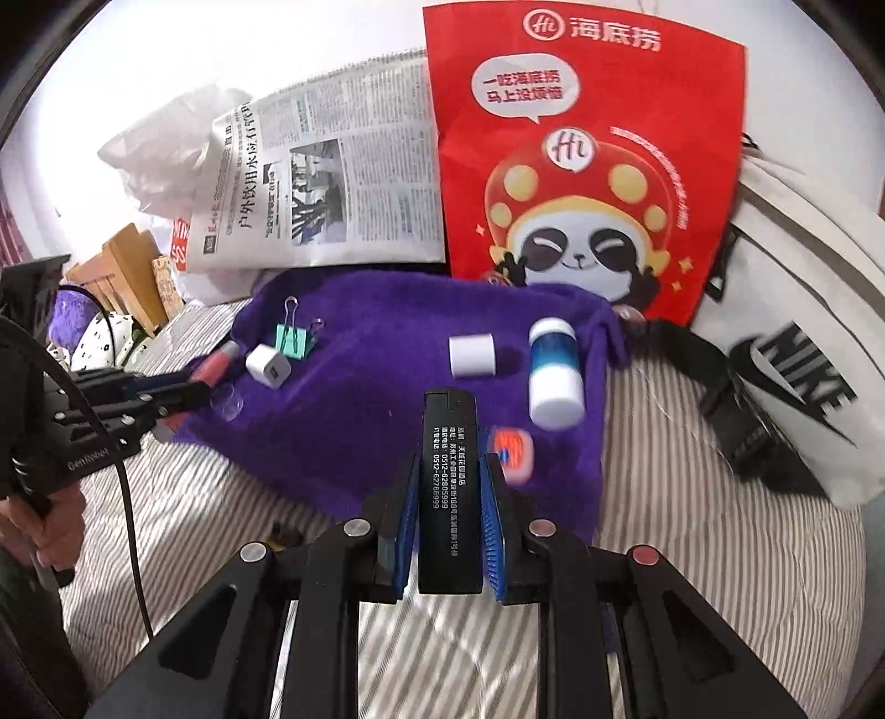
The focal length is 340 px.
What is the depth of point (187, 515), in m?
0.193
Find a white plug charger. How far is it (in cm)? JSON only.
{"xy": [267, 366], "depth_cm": 25.2}
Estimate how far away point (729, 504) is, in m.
0.164
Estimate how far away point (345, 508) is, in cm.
16.2
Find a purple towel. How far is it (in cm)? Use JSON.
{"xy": [388, 354], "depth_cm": 27.9}
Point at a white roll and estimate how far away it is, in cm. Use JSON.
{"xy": [472, 355], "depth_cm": 24.0}
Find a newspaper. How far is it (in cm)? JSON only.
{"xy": [332, 183], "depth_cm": 26.8}
